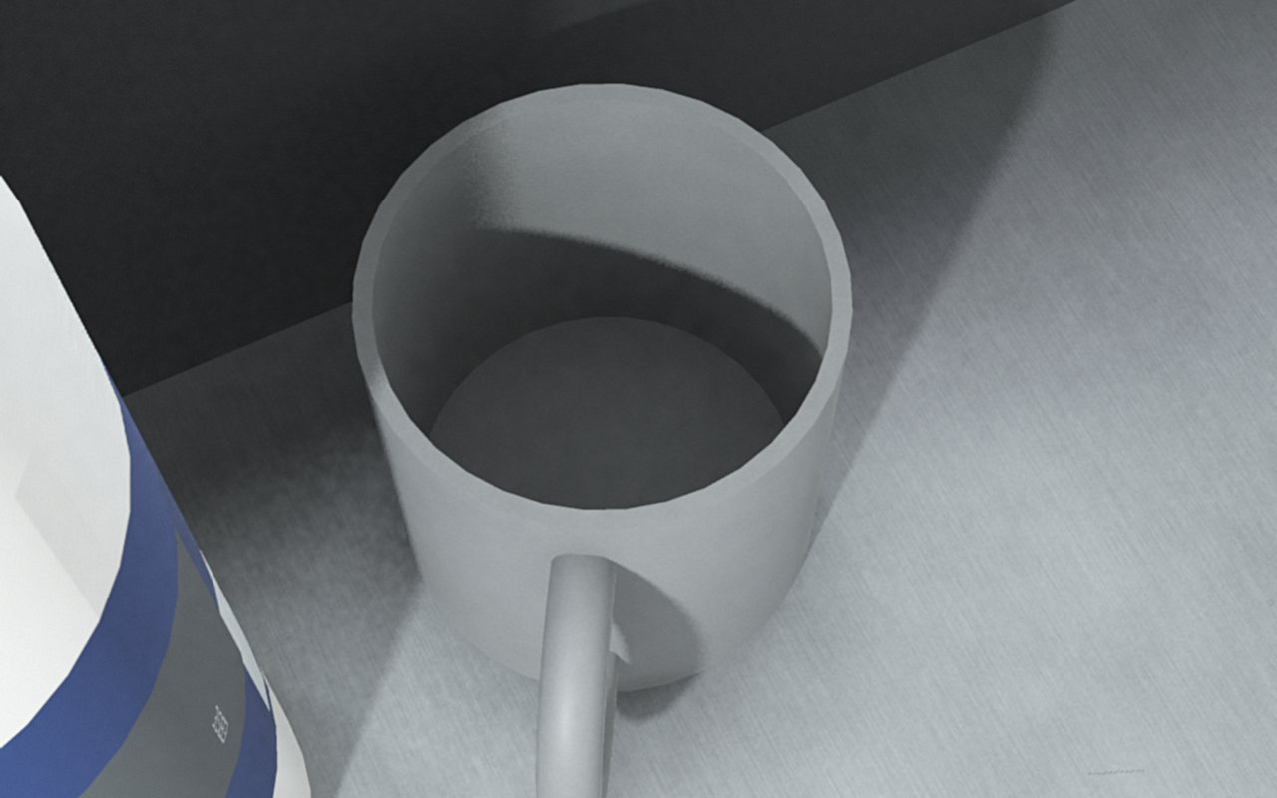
Which has the larger distance to the camera, the surface at (731, 55) or the surface at (103, 460)? Return JSON.
=> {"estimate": "surface at (731, 55)"}
Depth reading at the mug at (604, 381), in centimetres? A rough figure will do. Return JSON.
=> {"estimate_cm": 41}
depth from camera for the surface at (272, 718)
Answer in centimetres. A rough figure will do. Return JSON.
=> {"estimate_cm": 34}
How far off is the surface at (460, 388) from whoever took this picture, in centimetres? A rough figure will do. Return JSON.
=> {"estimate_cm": 41}
am i right that the surface at (602, 674) is further from camera than the surface at (447, 613)
Return JSON.
=> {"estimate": false}
